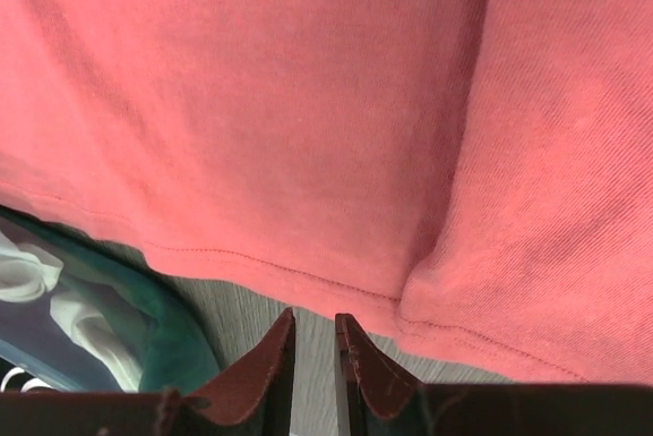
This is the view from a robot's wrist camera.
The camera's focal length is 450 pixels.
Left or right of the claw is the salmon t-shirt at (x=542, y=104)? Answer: Right.
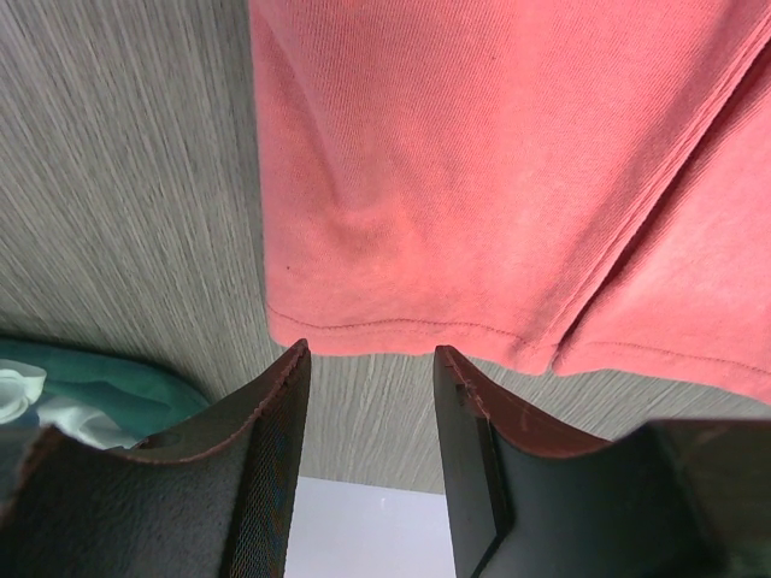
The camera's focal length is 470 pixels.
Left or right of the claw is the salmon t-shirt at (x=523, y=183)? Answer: Right.
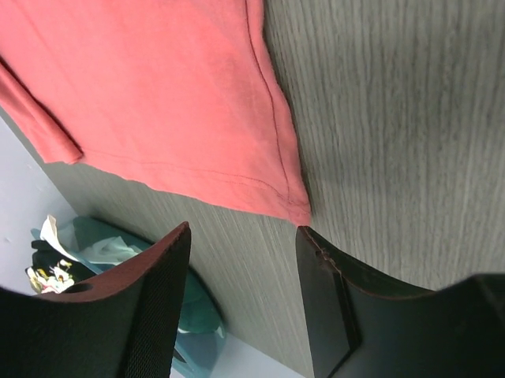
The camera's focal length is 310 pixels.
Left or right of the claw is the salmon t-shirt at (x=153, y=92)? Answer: Left.
